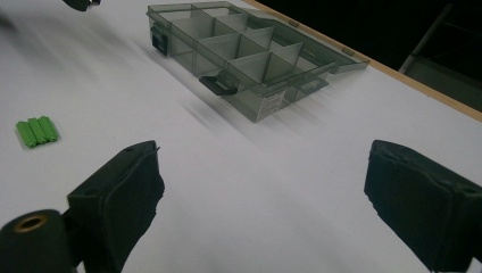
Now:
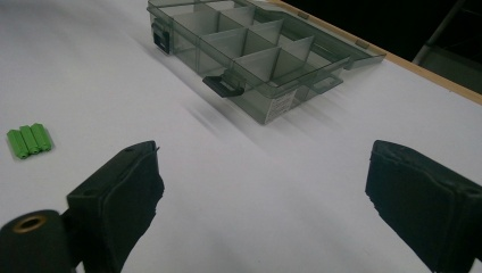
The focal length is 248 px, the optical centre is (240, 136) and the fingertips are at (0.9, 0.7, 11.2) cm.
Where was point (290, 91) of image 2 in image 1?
[280, 91]
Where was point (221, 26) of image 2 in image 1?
[216, 31]
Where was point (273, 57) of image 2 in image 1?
[264, 60]
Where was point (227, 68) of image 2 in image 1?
[222, 69]
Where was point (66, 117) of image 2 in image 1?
[71, 111]
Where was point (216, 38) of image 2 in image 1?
[212, 42]
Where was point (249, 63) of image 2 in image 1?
[242, 65]
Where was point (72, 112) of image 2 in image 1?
[76, 106]
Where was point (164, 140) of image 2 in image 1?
[163, 135]
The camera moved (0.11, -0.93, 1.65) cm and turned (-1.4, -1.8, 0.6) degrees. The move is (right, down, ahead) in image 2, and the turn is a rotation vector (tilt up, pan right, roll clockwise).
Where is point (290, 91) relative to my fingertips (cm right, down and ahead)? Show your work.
Same point in image 1: (280, 91)
Lens distortion: small
With the camera's turn undone = (280, 91) rotated by (1.4, 1.8, -0.6) degrees = (288, 84)
Parallax in y = 84 - 91 = -7 px, too small to triangulate
Depth by eye ≈ 20.9 cm
Right of the camera = (x - centre x) × depth / focal length = (290 - 240) × 20.9 / 248 = 4.2 cm
Down from the camera = (y - centre y) × depth / focal length = (91 - 136) × 20.9 / 248 = -3.8 cm
From the fingertips = (right, down, depth) - fingertips = (4.2, -3.8, 20.9) - (0.9, 0.7, 11.2) = (3.3, -4.5, 9.7) cm
Between the fingers? no
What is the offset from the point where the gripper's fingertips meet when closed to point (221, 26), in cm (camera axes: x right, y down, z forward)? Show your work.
Same point in image 1: (216, 31)
Lens distortion: small
With the camera's turn undone = (216, 31) rotated by (1.4, 1.8, -0.6) degrees = (222, 24)
Parallax in y = 24 - 26 = -2 px, too small to triangulate
Depth by eye ≈ 29.7 cm
Right of the camera = (x - centre x) × depth / focal length = (221 - 240) × 29.7 / 248 = -2.3 cm
Down from the camera = (y - centre y) × depth / focal length = (26 - 136) × 29.7 / 248 = -13.2 cm
From the fingertips = (right, down, depth) - fingertips = (-2.3, -13.2, 29.7) - (0.9, 0.7, 11.2) = (-3.2, -13.9, 18.5) cm
Between the fingers? no
